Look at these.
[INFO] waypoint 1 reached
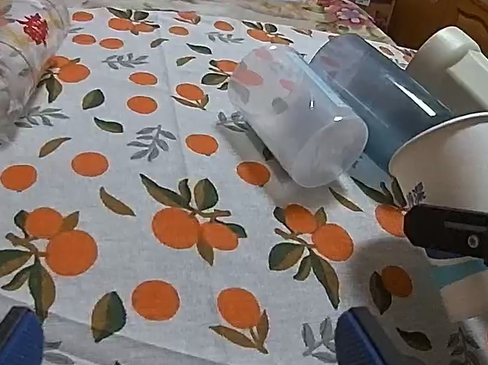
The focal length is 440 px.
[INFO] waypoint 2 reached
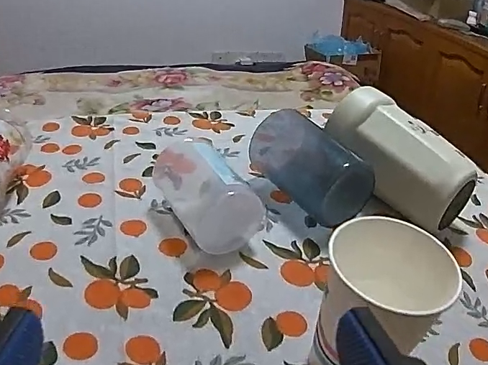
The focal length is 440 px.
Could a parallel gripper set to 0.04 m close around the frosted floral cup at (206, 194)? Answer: No
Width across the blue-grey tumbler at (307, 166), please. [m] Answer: 0.057 m
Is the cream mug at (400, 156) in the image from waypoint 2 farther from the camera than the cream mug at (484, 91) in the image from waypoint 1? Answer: Yes
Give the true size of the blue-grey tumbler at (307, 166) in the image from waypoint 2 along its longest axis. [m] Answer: 0.108 m
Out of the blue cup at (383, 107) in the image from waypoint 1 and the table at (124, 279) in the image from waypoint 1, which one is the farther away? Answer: The blue cup
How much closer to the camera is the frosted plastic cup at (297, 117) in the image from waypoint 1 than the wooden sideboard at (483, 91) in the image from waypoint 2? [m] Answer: 1.130 m
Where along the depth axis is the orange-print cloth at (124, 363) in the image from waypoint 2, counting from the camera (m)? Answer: 0.237 m
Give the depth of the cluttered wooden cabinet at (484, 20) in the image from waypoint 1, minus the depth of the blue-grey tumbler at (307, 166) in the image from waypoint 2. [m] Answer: 0.995 m
